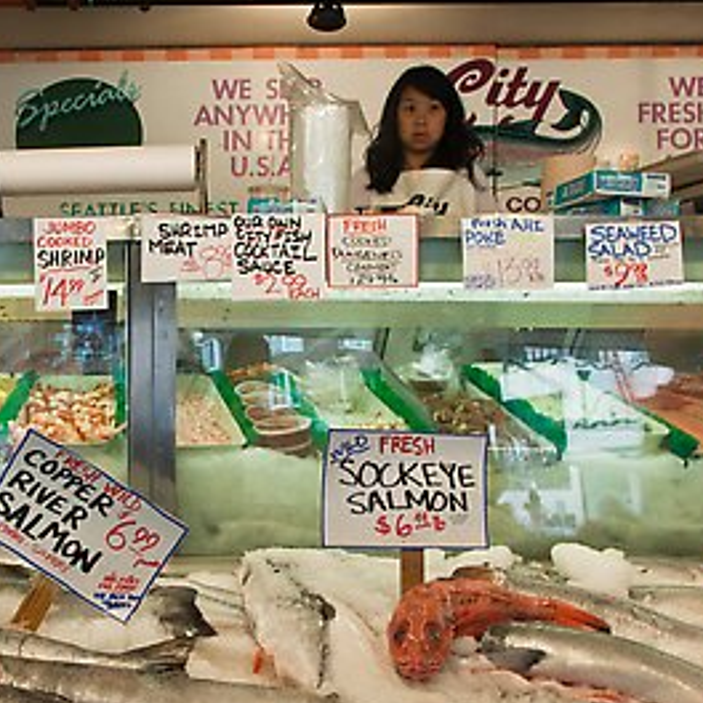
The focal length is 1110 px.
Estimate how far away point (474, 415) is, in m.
2.76
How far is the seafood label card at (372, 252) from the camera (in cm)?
229.9
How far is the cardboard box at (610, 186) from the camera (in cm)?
236.1
